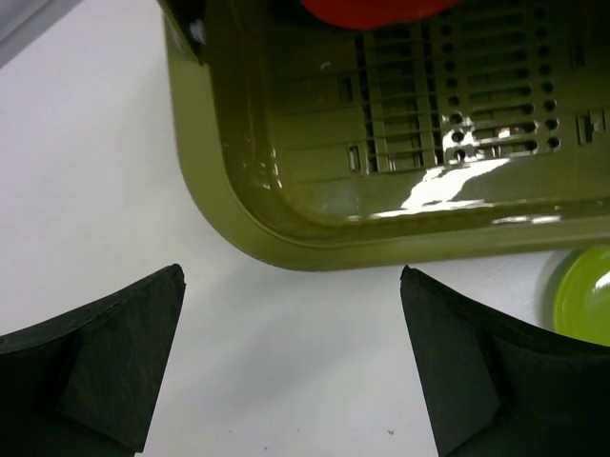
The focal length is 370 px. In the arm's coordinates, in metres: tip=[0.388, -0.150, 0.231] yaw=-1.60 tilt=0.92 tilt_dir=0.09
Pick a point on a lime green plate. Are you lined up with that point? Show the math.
Lime green plate: at (581, 316)
Where the gripper would land, going straight down: (311, 267)
Gap right in the image ~ 0.214 m
Gap up in the image ~ -0.055 m
Image right, in the arm's axes = (cos(yaw), sin(yaw)) = (cos(-1.60), sin(-1.60)) = (-0.029, -1.000)
Image up, in the arm's axes = (-sin(yaw), cos(yaw)) = (1.000, -0.029)
Move = gap right * image right + gap up * image up = 0.214 * (-0.029, -1.000) + (-0.055) * (1.000, -0.029) = (-0.061, -0.212) m
Goal = tip + move = (0.388, -0.150) + (-0.061, -0.212) = (0.327, -0.362) m
Distance to move = sqrt((-0.061)**2 + (-0.212)**2) = 0.221 m
Lined up (within 0.02 m)? 0.221 >= 0.02, so no
